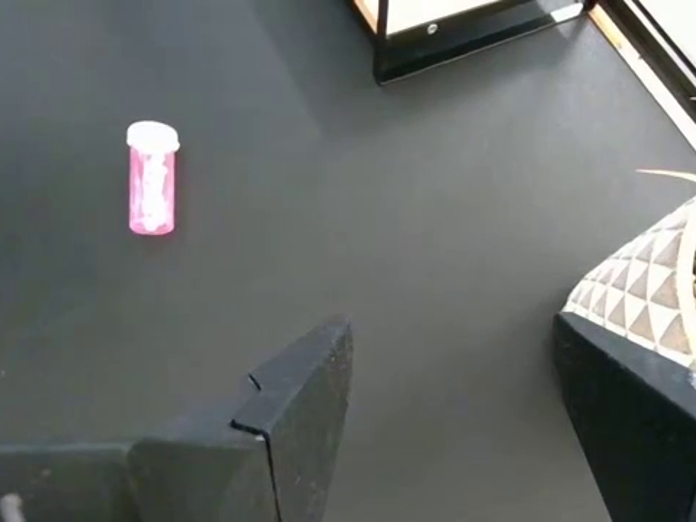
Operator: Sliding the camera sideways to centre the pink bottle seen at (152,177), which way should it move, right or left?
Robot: left
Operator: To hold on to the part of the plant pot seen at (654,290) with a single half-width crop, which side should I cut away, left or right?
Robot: left
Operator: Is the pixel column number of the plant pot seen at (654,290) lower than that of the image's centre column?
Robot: no
